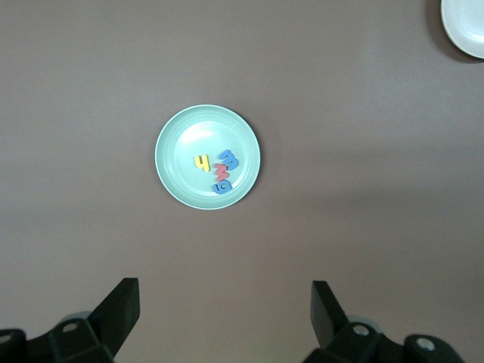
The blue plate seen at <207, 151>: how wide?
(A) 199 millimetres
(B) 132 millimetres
(A)
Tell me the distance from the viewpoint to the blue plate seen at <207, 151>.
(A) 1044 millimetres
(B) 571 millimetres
(B)
